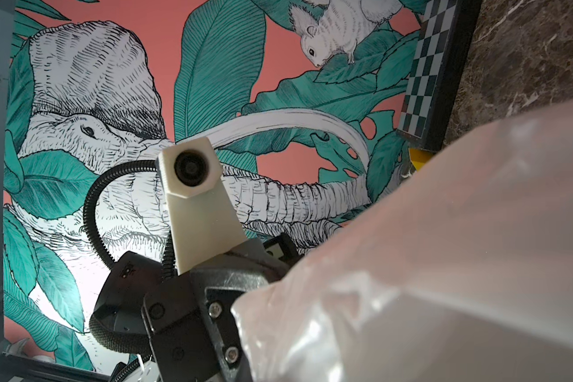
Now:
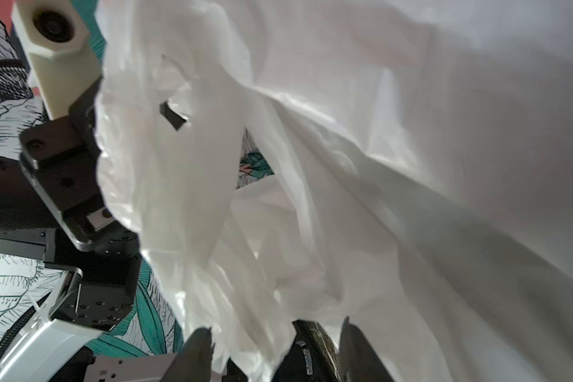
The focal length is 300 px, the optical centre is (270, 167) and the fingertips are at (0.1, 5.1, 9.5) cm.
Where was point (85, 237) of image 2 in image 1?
out of view
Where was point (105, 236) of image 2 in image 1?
out of view
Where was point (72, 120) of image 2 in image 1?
[192, 283]
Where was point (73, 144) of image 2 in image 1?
[189, 310]
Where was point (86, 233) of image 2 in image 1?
out of view
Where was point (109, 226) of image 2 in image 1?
out of view
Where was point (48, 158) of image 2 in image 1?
[166, 327]
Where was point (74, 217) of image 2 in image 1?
out of view
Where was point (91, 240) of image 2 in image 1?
out of view
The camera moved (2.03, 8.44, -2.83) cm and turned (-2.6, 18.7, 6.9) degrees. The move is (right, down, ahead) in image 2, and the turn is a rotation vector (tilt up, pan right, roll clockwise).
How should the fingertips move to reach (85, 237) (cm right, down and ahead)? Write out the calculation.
Match in image 1: out of view, so can't triangulate
Estimated depth ≈ 16.3 cm
Right of the camera ≈ -10.1 cm
Down from the camera ≈ 3.5 cm
Offset = (right, down, depth) - fingertips = (-10.1, 3.5, 16.3) - (0.1, 5.1, 9.5) = (-10.2, -1.6, 6.8) cm
Between the fingers? no
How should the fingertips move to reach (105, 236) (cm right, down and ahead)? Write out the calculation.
Match in image 1: out of view, so can't triangulate
Estimated depth ≈ 16.9 cm
Right of the camera ≈ -9.3 cm
Down from the camera ≈ 3.6 cm
Offset = (right, down, depth) - fingertips = (-9.3, 3.6, 16.9) - (0.1, 5.1, 9.5) = (-9.4, -1.5, 7.4) cm
Between the fingers? no
